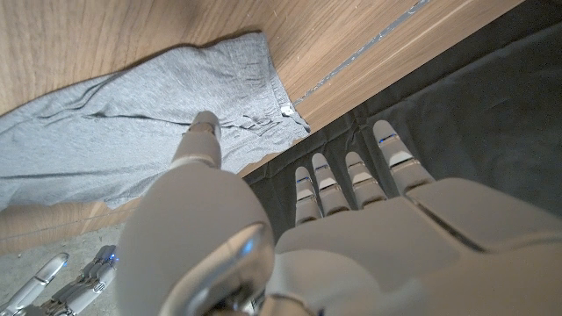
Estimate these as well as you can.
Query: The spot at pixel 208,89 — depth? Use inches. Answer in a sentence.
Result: In camera coordinates, the spot at pixel 208,89 has a depth of 9.2 in.
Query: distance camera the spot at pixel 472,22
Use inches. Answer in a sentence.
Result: From the viewpoint of this photo, the spot at pixel 472,22 is 14.7 in away.
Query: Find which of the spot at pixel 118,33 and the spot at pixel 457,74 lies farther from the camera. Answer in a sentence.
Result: Of the pair the spot at pixel 118,33 and the spot at pixel 457,74, the one farther out is the spot at pixel 457,74.
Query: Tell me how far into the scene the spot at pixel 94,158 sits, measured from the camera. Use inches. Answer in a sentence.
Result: The z-distance from the camera to the spot at pixel 94,158 is 11.5 in.
